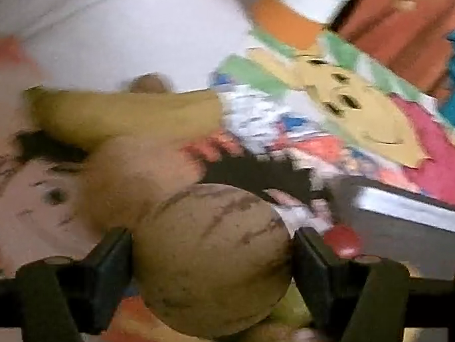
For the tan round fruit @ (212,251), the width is 46 millimeters.
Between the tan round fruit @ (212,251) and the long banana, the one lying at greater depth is the long banana.
